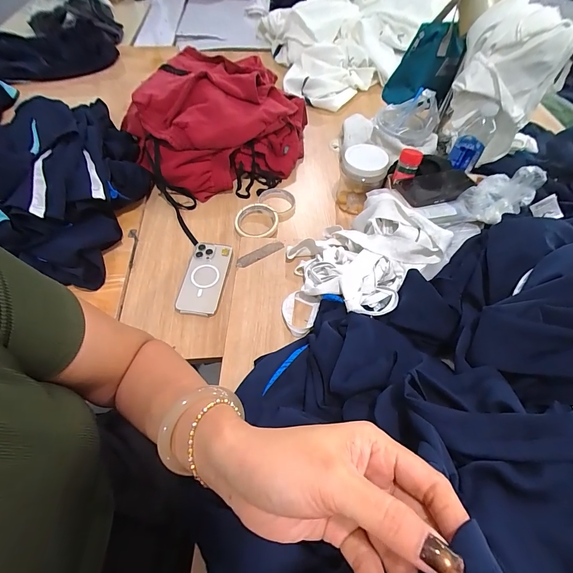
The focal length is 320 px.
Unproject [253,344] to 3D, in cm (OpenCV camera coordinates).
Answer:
(-5.4, 9.4, 52.8)

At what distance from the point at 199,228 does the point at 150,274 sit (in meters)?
0.150

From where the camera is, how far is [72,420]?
0.249 metres

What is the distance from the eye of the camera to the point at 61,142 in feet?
2.106

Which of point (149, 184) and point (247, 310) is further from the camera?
point (149, 184)

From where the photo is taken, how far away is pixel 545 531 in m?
0.230

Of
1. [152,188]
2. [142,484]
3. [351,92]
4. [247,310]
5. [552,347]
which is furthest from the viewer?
[351,92]

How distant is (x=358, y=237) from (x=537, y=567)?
478mm

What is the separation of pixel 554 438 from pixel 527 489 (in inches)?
1.77

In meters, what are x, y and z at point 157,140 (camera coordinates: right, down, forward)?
(-0.284, -0.323, 0.719)

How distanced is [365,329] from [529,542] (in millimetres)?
259

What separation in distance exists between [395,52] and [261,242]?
3.218 feet

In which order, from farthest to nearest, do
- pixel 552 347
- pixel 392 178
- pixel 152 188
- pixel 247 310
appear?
pixel 152 188
pixel 392 178
pixel 247 310
pixel 552 347

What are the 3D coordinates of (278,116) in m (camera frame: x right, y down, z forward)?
(-0.019, -0.395, 0.754)

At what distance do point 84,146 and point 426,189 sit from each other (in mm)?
777

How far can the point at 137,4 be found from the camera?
4.304 feet

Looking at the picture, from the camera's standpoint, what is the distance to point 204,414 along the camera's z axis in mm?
228

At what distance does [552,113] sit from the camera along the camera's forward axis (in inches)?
42.29

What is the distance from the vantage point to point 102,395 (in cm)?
32.1

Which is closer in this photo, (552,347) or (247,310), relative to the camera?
(552,347)

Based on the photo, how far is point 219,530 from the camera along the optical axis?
344 millimetres

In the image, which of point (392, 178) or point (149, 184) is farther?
point (149, 184)

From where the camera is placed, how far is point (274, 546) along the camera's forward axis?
1.038 ft
